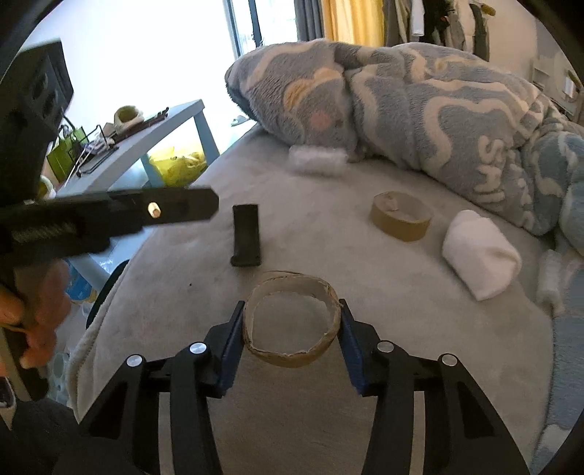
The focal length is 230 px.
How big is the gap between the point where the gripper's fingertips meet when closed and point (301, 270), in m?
0.035

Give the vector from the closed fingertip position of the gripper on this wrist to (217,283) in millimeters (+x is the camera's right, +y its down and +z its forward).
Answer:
(-53, -10, 22)

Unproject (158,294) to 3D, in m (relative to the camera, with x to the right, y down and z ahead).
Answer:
(-0.102, 0.036, 0.148)

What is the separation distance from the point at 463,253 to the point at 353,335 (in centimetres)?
12.2

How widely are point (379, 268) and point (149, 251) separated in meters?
0.205

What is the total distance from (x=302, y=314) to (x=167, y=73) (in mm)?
1600

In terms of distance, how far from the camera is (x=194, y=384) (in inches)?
2.19

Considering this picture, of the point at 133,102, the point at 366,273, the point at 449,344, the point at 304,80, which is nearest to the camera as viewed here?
the point at 449,344

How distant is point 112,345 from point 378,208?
24.8 cm

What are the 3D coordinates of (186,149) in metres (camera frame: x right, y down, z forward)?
(-0.592, -0.551, 1.086)

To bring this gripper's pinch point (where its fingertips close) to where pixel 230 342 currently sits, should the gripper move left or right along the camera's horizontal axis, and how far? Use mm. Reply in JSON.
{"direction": "left", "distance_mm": 25}

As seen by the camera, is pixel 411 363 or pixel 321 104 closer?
pixel 411 363

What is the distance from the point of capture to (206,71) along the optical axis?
4.152ft

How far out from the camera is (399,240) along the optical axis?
0.175 m

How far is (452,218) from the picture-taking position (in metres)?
0.188

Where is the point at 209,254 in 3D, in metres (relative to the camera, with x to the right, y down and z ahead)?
(-0.065, 0.006, 0.170)

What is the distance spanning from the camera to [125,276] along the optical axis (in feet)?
0.569

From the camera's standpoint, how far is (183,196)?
97 mm

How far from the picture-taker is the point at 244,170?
0.250 meters

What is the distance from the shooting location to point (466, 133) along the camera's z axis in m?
0.158

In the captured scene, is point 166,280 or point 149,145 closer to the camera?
point 166,280

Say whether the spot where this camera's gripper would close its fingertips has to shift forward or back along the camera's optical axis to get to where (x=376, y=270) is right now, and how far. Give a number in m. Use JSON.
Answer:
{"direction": "forward", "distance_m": 0.027}

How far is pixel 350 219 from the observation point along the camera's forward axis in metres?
0.193

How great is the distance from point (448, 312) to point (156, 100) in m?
1.536

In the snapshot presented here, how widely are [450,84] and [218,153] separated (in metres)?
0.881

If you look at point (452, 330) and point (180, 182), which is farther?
point (180, 182)

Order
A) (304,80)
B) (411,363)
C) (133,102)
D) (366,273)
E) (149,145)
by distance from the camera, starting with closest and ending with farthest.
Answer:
(411,363) < (366,273) < (304,80) < (149,145) < (133,102)
